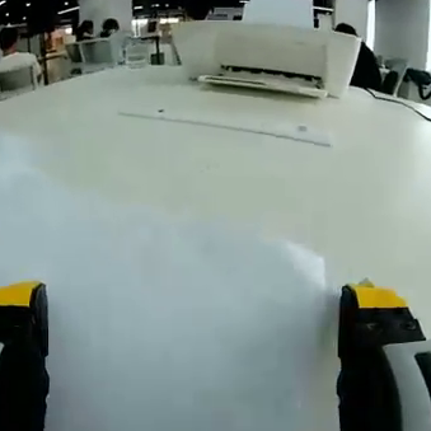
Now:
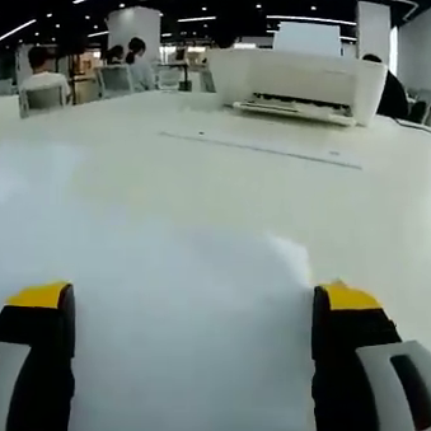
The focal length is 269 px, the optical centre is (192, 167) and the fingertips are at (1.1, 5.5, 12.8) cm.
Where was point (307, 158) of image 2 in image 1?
[276, 135]
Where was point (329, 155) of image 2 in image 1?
[298, 131]
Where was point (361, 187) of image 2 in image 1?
[336, 165]
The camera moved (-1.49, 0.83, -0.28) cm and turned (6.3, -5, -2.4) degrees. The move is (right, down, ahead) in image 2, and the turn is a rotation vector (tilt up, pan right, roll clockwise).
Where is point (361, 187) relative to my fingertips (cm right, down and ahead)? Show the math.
In image 1: (336, 165)
Lens distortion: too large to triangulate
Depth: about 22.9 cm
Right of the camera: about 16.8 cm
Down from the camera: about 2.0 cm
From the fingertips = (right, down, depth) - fingertips = (16.8, 2.0, 22.9) - (1.1, 5.5, 12.8) = (15.7, -3.5, 10.1) cm
Would closing now pinch that exact spot? no
